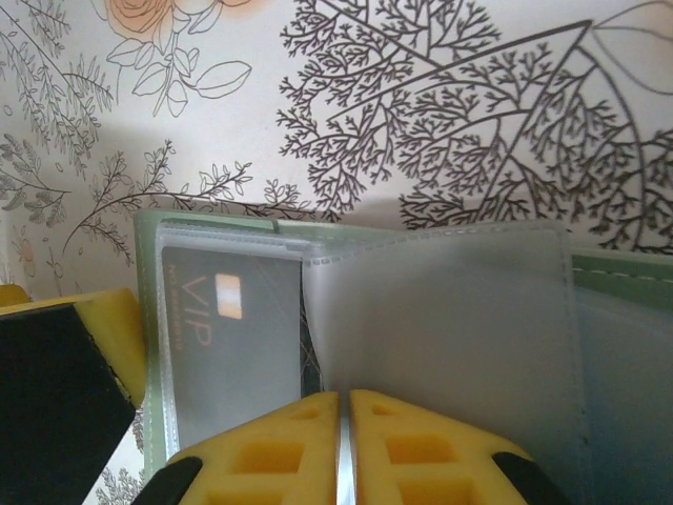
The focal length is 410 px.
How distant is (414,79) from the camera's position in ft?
0.258

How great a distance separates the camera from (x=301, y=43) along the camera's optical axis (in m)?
0.091

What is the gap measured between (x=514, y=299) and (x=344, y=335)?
0.125 feet

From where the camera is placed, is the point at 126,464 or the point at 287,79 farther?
the point at 126,464

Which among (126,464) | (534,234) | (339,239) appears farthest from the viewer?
(126,464)

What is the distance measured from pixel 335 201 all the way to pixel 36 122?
0.147 m

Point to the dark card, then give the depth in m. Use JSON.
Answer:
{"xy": [237, 359], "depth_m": 0.114}

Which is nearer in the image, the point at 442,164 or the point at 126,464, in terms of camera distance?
the point at 442,164

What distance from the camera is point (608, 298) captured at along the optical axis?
0.217ft

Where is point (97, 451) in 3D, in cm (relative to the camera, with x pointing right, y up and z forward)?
(-6.1, -5.1, 10.3)

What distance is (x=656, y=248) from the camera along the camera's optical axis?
0.062 metres

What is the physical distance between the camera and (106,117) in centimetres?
13.6

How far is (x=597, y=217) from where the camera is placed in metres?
0.066

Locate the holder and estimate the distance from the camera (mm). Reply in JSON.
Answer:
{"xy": [627, 316], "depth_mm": 64}

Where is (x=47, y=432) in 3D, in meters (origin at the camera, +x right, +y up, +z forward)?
(-0.067, -0.042, 0.093)

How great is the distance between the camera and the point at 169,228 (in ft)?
0.396

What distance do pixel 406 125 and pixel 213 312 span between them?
73mm

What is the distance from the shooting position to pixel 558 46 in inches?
2.57
